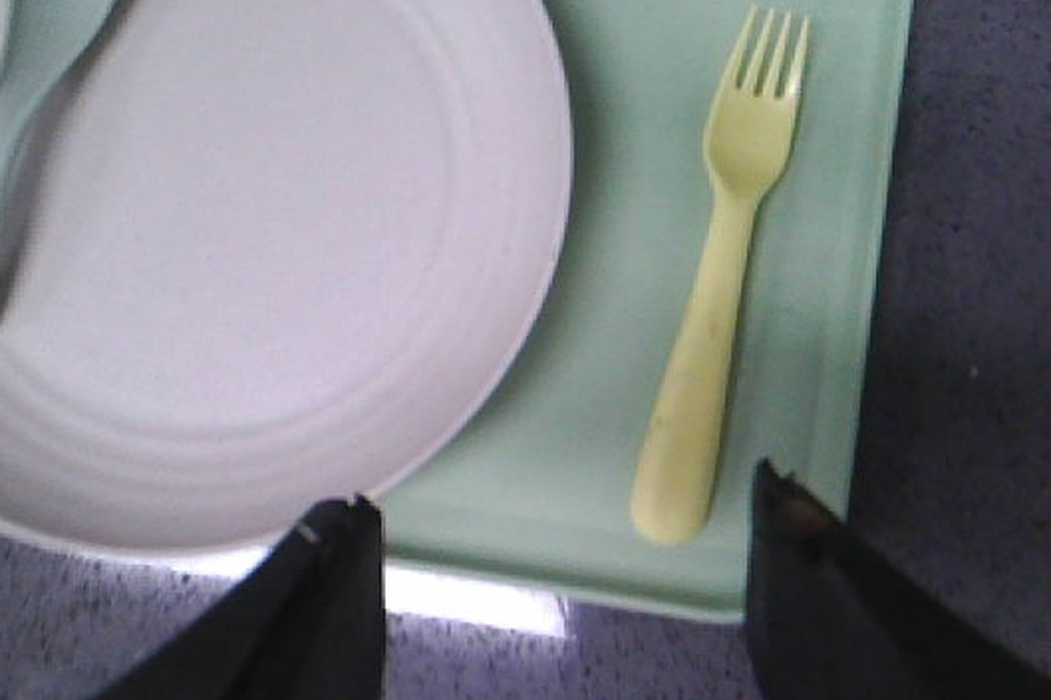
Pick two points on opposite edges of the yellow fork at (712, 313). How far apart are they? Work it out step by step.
Real size ≈ 16.3 cm
Edges: (666, 544), (773, 12)
Size in the image = √((773 - 666)² + (544 - 12)²) = 543 px
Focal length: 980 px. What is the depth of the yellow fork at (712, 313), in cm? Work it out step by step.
Depth = focal length × real size / size in the image = 980 × 16.3 / 543 = 29.4 cm
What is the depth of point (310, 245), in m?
0.30
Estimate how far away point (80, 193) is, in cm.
30.8
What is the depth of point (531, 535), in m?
0.29
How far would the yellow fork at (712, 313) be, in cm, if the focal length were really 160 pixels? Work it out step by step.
Depth = focal length × real size / size in the image = 160 × 16.3 / 543 = 4.8 cm
